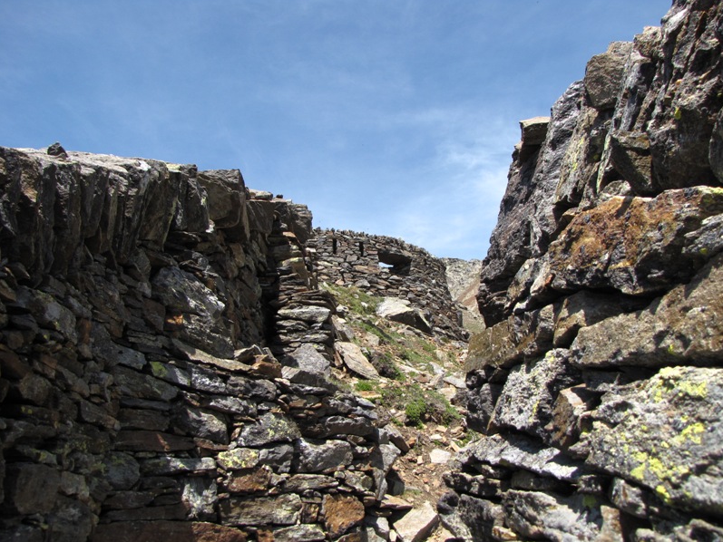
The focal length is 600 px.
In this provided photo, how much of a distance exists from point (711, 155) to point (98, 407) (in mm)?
5958

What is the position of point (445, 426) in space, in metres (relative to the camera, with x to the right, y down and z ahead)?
(1.59, 2.93, 11.39)

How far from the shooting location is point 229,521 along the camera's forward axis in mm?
7232

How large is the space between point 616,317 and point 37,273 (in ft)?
16.1

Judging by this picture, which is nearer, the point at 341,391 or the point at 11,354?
the point at 11,354

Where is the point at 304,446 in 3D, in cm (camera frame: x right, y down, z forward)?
(-77, 238, 820)

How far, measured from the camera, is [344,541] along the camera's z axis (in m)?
7.85

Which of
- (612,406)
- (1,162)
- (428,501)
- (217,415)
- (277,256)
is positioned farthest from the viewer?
(277,256)

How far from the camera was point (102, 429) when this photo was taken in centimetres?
643

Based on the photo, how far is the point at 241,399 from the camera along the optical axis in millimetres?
7900

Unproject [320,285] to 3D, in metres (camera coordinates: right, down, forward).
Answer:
(-1.04, 0.38, 15.37)

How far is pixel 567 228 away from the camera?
5.12 m

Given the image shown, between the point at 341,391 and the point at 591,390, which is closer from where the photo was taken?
the point at 591,390

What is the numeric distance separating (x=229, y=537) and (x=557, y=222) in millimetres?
5143

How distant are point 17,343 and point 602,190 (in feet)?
16.7

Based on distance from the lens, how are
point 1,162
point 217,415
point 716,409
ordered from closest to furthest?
1. point 716,409
2. point 1,162
3. point 217,415

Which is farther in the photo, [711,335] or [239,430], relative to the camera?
[239,430]

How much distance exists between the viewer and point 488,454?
18.5 ft

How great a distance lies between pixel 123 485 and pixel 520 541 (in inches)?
167

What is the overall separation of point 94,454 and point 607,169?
5647 mm

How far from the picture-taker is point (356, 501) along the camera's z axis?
8250mm

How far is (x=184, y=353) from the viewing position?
7603mm

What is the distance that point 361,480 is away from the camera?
845 cm
